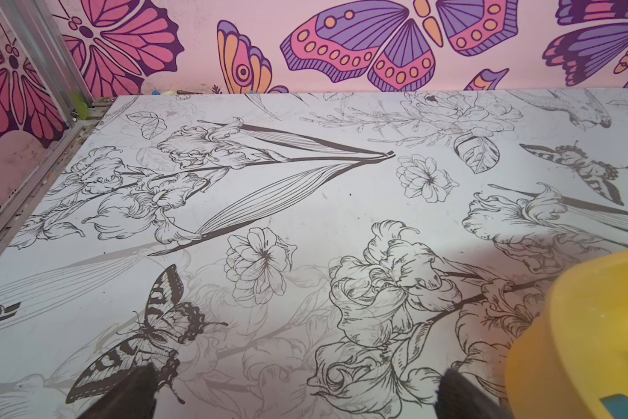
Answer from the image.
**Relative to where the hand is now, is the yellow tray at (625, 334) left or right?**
right

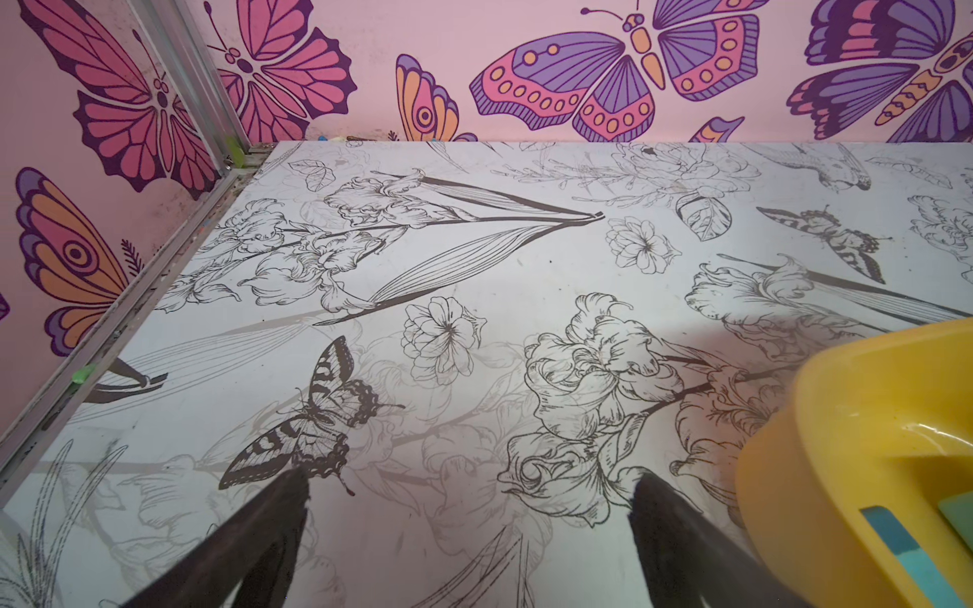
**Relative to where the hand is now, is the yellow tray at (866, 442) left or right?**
right

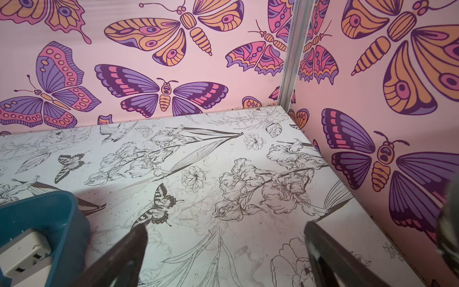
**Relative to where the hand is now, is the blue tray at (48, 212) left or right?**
left

